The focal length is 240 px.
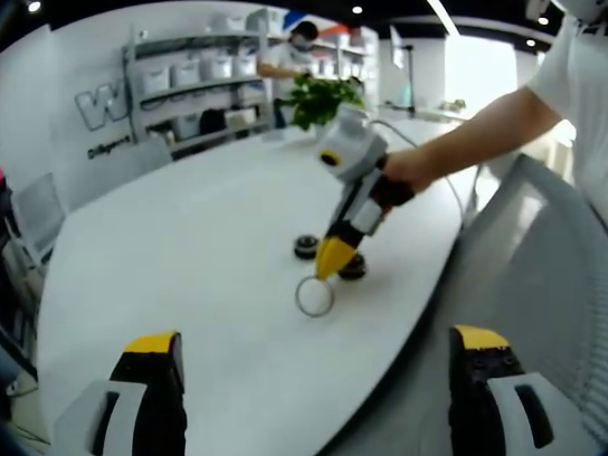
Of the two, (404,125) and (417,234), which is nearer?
(417,234)

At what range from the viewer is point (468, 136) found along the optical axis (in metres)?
0.230

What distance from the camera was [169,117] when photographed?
213.7 cm

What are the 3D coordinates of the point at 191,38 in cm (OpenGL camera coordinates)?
(-109.1, 179.3, -153.6)

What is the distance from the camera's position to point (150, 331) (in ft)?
0.788

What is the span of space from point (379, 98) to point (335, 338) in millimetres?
5568

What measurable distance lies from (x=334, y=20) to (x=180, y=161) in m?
4.162

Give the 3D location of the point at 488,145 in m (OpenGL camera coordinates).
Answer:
(0.231, 0.102, -0.218)

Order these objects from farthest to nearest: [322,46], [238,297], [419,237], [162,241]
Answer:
1. [322,46]
2. [162,241]
3. [419,237]
4. [238,297]

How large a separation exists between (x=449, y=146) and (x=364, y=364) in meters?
0.272

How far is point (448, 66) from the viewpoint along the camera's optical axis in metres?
3.563

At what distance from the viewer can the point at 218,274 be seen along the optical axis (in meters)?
0.332

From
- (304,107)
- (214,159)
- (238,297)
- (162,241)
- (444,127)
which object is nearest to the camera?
(238,297)

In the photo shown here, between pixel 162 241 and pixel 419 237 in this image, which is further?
pixel 162 241

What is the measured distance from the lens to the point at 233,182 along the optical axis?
2.166 ft

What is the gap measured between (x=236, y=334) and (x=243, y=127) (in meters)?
2.520

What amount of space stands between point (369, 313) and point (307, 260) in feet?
0.408

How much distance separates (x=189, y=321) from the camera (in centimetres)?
25.8

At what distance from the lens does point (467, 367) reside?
61 mm

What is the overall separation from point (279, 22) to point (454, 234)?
3.070 m

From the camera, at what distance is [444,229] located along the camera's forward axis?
1.235ft

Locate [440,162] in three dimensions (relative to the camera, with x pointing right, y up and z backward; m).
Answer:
(0.174, 0.083, -0.259)

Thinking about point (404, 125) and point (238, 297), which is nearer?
point (238, 297)
